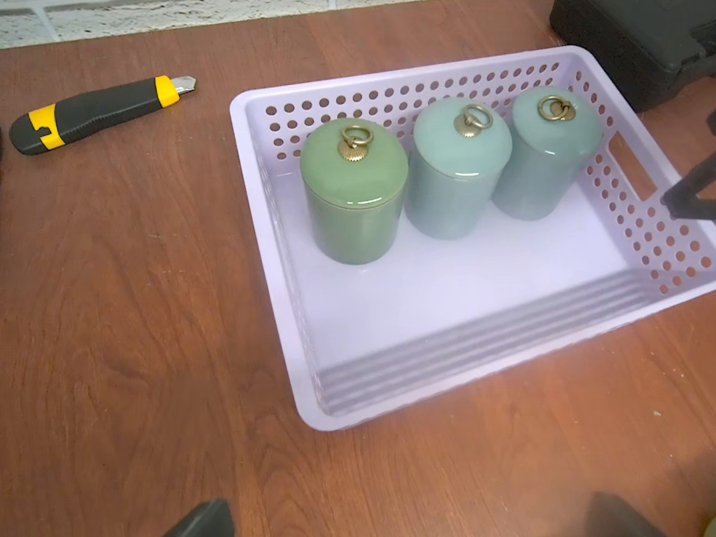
Q: In a pixel editor, which arrow, right or left, would you hold to drag a marker placed on the green canister located at (x=556, y=123) over to the grey-green tea canister located at (x=354, y=166)?
A: Left
Q: With the origin at the green canister located at (x=556, y=123) and x increasing to the right in the image, is the grey-green tea canister located at (x=354, y=166)'s x coordinate negative or positive?
A: Negative
